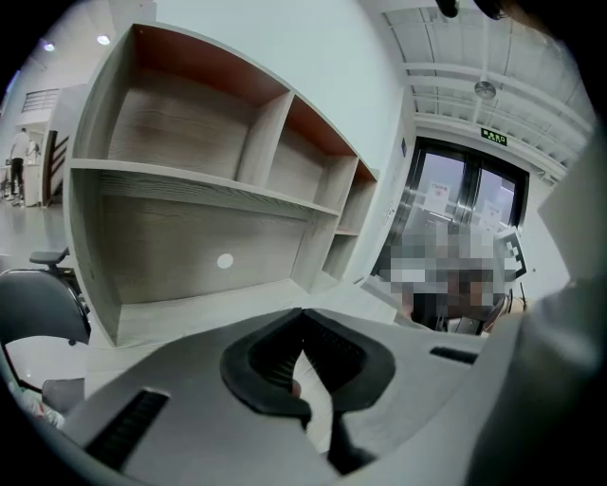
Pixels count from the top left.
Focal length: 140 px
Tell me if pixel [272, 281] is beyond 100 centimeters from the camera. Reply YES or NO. NO
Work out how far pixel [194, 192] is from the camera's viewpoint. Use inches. 10.3 inches, roughly.
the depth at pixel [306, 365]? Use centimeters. Roughly 27.8 centimeters from the viewpoint.
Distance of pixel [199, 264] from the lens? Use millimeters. It's 346 millimeters away.
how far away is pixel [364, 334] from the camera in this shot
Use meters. It's about 0.066 meters away.
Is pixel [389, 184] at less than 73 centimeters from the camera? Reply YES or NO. NO
